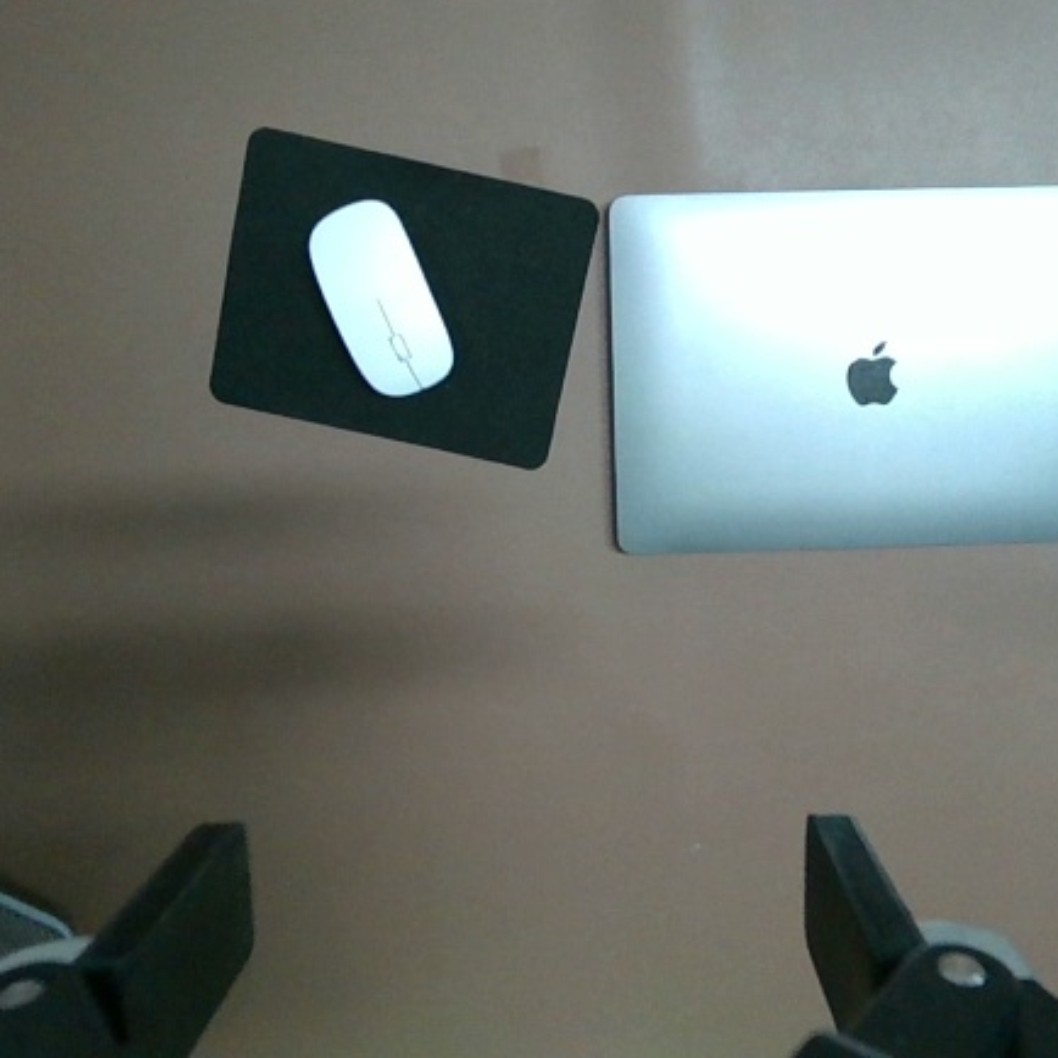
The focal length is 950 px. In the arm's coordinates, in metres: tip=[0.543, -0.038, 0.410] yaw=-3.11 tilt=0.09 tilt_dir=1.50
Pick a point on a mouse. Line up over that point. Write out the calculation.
Mouse: pixel (366, 264)
Going straight down, the gripper lands at: (581, 464)
Offset right in the picture ~ -0.116 m
Offset up in the picture ~ 0.120 m
Picture right, in the arm's axes = (cos(yaw), sin(yaw)) = (cos(-3.11), sin(-3.11)) = (-1.000, -0.032)
Picture up, in the arm's axes = (-sin(yaw), cos(yaw)) = (0.032, -1.000)
Move = offset right * picture right + offset up * picture up = -0.116 * (-1.000, -0.032) + 0.120 * (0.032, -1.000) = (0.120, -0.116) m
Goal = tip + move = (0.543, -0.038) + (0.120, -0.116) = (0.663, -0.154) m
Distance to move = sqrt(0.120**2 + (-0.116)**2) = 0.167 m
Lined up before the move (within 0.02 m)? 0.167 >= 0.02, so no
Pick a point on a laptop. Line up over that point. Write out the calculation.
Laptop: pixel (854, 369)
Going straight down, the gripper lands at: (581, 464)
Offset right in the picture ~ 0.163 m
Offset up in the picture ~ 0.054 m
Picture right, in the arm's axes = (cos(yaw), sin(yaw)) = (cos(-3.11), sin(-3.11)) = (-1.000, -0.032)
Picture up, in the arm's axes = (-sin(yaw), cos(yaw)) = (0.032, -1.000)
Move = offset right * picture right + offset up * picture up = 0.163 * (-1.000, -0.032) + 0.054 * (0.032, -1.000) = (-0.161, -0.059) m
Goal = tip + move = (0.543, -0.038) + (-0.161, -0.059) = (0.382, -0.097) m
Distance to move = sqrt((-0.161)**2 + (-0.059)**2) = 0.171 m
Lined up before the move (within 0.02 m)? 0.171 >= 0.02, so no
